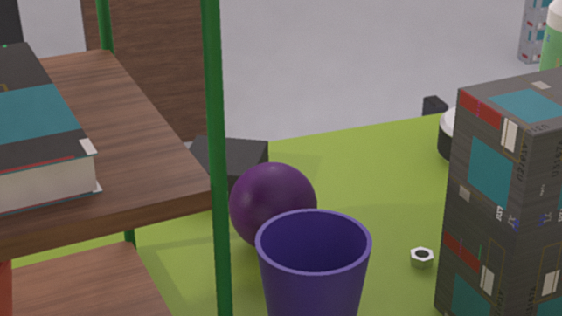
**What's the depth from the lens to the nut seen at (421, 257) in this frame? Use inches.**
24.1 in

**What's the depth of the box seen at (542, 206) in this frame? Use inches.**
18.0 in

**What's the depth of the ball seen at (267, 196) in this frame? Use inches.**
23.0 in

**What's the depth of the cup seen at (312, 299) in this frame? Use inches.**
18.4 in

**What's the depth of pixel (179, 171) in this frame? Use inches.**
15.8 in

